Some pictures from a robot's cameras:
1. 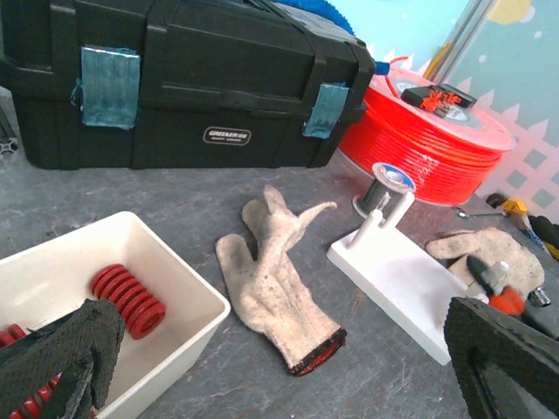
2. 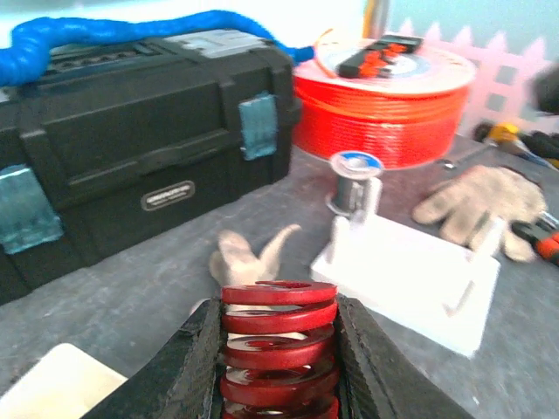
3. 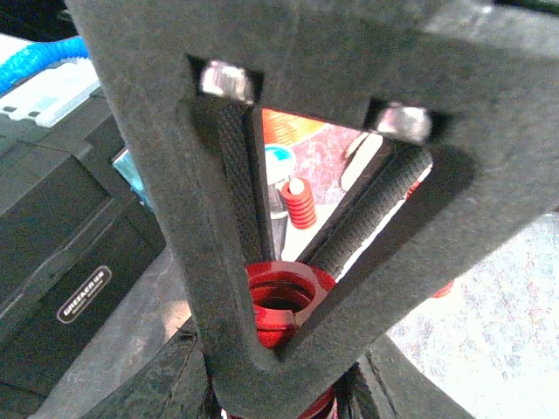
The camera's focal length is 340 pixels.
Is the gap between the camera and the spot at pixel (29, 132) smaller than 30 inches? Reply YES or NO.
YES.
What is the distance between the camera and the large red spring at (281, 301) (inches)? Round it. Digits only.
4
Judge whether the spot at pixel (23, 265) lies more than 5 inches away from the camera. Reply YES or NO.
YES.
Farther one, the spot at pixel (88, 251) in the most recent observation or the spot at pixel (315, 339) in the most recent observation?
spot at pixel (88, 251) in the most recent observation
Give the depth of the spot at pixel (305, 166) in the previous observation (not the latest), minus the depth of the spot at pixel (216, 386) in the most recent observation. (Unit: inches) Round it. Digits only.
19
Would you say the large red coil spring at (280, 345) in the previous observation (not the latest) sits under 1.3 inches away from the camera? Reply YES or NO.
NO.
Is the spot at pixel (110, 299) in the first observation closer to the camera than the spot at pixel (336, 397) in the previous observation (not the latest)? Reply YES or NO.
NO.
